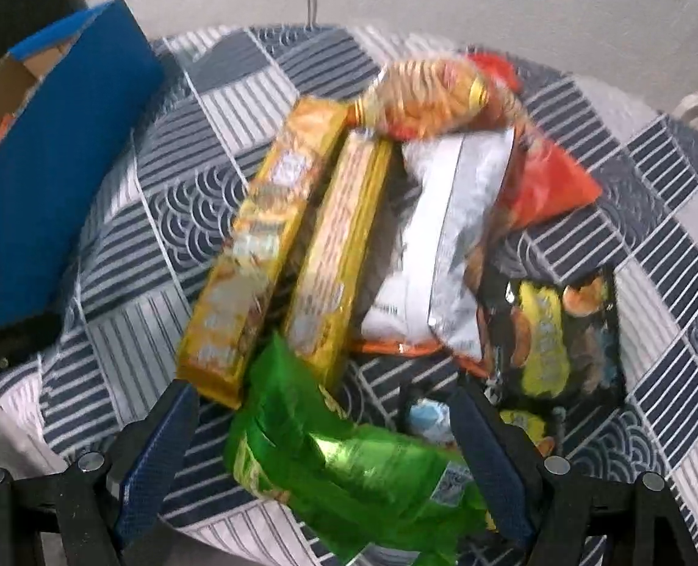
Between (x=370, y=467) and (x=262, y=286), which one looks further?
(x=262, y=286)

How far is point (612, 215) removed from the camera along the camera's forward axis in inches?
9.34

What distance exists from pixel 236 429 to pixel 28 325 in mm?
112

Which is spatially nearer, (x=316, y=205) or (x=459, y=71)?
(x=459, y=71)

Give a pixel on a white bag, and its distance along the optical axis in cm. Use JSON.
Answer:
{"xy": [448, 236], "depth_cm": 17.3}

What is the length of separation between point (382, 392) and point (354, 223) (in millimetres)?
97

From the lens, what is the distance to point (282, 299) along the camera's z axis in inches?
8.07

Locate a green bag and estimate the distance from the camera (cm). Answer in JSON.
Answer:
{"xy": [349, 461], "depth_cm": 12.4}

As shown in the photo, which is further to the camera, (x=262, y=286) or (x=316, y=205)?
(x=316, y=205)

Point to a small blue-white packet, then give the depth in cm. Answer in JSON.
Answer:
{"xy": [428, 418], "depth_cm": 17.3}

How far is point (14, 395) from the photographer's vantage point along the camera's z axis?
0.664 feet

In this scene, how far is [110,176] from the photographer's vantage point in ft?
0.894

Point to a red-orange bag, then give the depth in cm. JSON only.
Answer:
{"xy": [552, 184], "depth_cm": 22.2}

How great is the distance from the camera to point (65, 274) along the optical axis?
9.59 inches

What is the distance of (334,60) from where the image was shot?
0.282m

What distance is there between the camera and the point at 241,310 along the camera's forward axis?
0.646ft

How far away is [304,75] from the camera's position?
11.03 inches

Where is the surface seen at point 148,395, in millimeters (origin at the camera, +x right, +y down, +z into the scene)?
(-123, 69, 201)

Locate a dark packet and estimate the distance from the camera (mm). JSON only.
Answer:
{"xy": [551, 340], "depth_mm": 187}

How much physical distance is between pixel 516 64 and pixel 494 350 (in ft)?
0.816

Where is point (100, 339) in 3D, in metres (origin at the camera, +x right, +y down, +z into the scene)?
(-0.164, 0.037, 0.210)

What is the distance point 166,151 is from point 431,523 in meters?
0.294
